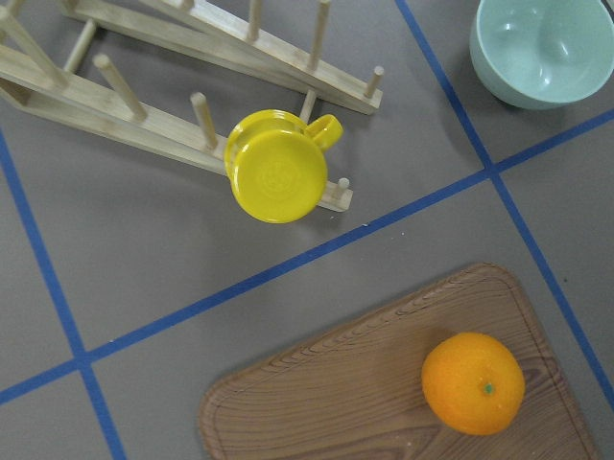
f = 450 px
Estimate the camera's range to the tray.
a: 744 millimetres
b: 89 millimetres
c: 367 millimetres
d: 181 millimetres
c

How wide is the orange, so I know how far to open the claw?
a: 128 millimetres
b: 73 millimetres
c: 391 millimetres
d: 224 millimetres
b

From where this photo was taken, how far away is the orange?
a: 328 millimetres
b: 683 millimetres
a

